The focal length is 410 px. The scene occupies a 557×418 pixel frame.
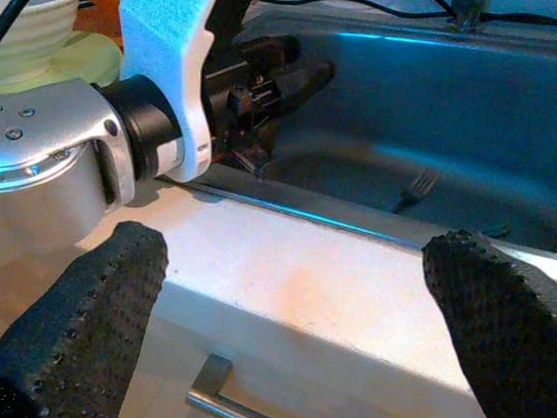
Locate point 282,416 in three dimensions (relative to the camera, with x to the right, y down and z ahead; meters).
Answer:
(0.002, 0.119, 0.233)

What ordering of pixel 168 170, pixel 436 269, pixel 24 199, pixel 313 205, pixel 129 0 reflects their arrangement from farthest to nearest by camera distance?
pixel 313 205
pixel 168 170
pixel 129 0
pixel 24 199
pixel 436 269

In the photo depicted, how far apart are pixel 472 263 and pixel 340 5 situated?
575mm

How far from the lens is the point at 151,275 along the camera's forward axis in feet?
0.299

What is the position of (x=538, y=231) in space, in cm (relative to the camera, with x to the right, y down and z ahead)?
(30.5, 2.7, 48.2)

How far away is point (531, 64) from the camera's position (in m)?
0.450

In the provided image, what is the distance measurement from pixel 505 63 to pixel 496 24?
0.270ft

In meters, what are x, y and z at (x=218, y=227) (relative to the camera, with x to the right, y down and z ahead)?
(-0.033, 0.010, 0.222)

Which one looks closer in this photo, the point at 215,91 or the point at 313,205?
the point at 215,91

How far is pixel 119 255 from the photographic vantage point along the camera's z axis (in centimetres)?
7.9

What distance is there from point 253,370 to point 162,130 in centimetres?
13.5

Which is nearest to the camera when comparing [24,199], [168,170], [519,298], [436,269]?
[519,298]

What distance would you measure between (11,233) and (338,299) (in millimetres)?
138

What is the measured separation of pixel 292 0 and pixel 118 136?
0.517m

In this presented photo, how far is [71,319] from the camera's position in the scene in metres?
0.061

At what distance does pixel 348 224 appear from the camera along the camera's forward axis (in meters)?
0.220

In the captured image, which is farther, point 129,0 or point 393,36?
point 393,36

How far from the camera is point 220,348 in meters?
0.220

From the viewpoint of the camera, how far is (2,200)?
0.140m

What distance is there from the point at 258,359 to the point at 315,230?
0.073 metres

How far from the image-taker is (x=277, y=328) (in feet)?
0.592

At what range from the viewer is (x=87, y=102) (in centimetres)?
16.4

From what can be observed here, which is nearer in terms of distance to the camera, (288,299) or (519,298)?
(519,298)
